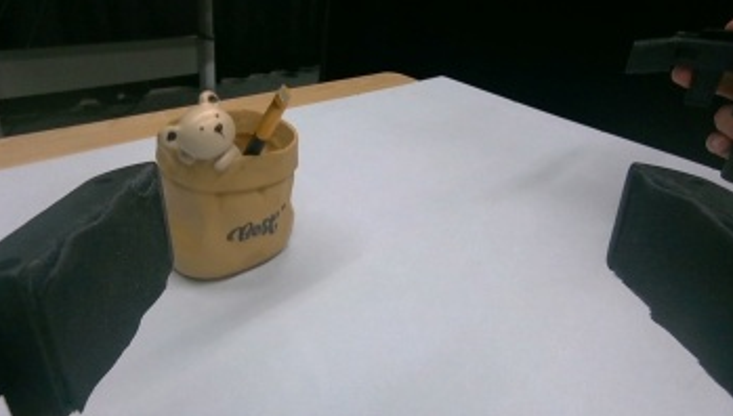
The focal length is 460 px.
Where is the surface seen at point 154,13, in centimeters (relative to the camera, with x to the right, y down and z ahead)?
(-88.9, -81.4, 186.4)

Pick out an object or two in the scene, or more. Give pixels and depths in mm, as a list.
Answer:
- pencil (265, 122): 273 mm

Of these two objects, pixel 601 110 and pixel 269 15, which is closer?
pixel 601 110

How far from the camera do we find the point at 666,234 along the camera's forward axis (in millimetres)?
78

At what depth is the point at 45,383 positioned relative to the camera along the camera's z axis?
61 millimetres

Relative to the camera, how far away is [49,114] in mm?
1855

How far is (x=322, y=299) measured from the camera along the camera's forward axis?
0.267 metres

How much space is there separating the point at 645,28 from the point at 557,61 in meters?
0.204

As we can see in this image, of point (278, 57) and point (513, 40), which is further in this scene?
point (278, 57)

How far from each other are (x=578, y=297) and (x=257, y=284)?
206mm

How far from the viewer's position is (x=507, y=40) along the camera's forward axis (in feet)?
3.980

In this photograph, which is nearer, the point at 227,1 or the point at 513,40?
the point at 513,40

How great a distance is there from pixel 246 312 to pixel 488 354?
5.27 inches

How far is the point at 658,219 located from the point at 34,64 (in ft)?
5.957

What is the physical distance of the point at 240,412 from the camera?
0.658 ft

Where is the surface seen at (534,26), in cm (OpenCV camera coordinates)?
(42.4, -45.9, 114.6)

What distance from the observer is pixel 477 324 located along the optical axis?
26.8 cm

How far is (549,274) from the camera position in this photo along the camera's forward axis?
0.319 m
